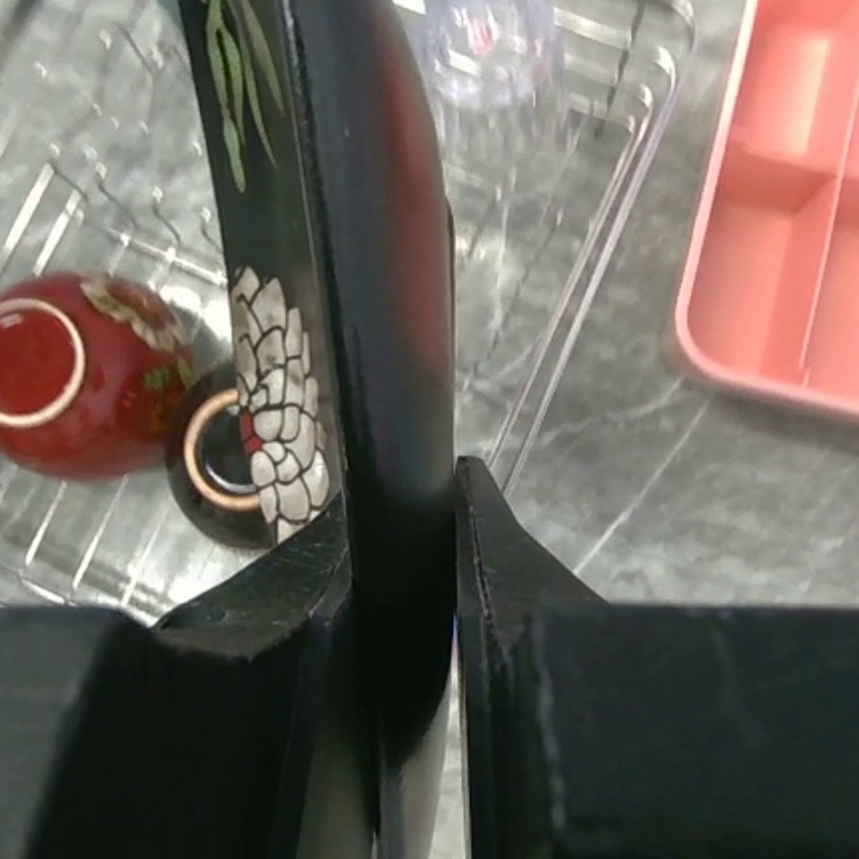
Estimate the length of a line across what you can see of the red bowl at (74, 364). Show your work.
True size ≈ 10.1 cm
Opposite edges: (75, 274), (75, 478)
Size in pixels = 478 − 274 = 204 px
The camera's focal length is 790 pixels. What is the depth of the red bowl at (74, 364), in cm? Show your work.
Distance = focal length × true size / size in pixels = 790 × 10.1 / 204 = 39.1 cm
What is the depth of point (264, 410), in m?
0.175
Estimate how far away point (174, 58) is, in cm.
48.4
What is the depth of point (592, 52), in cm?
46.7
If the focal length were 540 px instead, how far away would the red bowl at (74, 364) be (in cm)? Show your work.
Distance = focal length × true size / size in pixels = 540 × 10.1 / 204 = 26.7 cm
